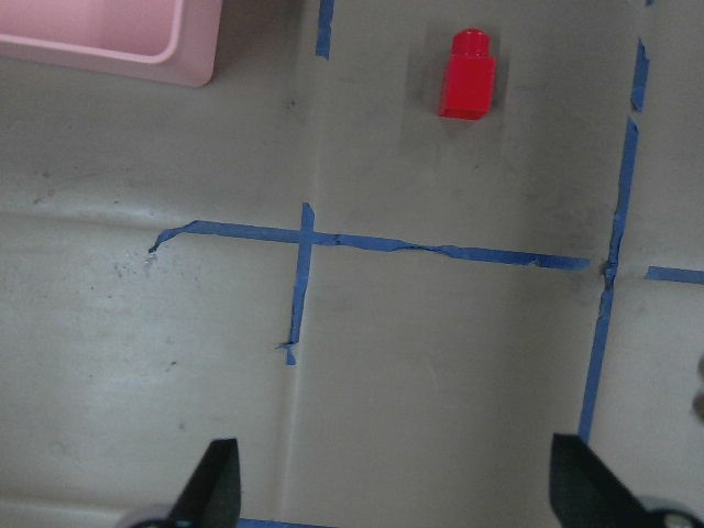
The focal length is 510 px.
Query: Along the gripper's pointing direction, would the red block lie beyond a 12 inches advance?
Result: no
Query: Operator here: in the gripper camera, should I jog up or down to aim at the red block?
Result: up
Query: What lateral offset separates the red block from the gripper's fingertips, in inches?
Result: 2.6 to the right
